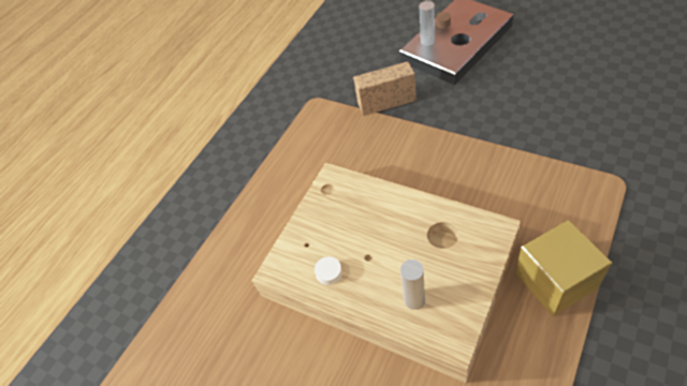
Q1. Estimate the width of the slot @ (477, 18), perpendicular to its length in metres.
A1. Roughly 0.01 m

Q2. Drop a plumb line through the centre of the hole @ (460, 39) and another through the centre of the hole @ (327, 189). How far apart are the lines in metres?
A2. Roughly 0.22 m

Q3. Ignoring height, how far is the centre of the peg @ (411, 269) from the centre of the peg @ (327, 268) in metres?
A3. Roughly 0.06 m

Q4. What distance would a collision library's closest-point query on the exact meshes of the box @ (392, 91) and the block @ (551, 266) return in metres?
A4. Roughly 0.19 m

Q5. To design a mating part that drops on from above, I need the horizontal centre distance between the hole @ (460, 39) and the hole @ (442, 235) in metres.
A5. Roughly 0.23 m

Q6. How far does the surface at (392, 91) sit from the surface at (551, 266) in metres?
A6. Roughly 0.22 m

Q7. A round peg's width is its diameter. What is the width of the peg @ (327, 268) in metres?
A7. Roughly 0.02 m

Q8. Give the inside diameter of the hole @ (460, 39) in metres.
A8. Roughly 0.02 m

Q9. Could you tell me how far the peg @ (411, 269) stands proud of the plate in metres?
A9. Roughly 0.04 m

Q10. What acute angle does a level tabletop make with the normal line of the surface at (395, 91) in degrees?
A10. Roughly 0°

